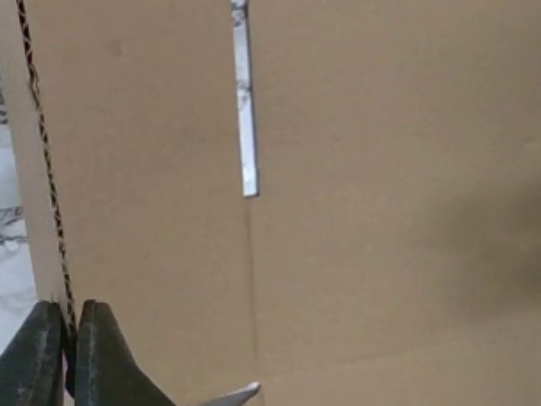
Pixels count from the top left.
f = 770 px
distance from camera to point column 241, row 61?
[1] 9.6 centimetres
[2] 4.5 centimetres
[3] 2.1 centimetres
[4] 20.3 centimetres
[4]
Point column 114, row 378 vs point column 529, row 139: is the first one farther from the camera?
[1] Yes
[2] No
[2]
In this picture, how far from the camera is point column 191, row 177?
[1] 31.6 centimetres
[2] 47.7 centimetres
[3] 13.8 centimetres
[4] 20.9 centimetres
[4]
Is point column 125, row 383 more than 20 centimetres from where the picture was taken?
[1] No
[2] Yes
[1]
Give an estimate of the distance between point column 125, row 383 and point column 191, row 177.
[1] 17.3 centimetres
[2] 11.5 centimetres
[2]
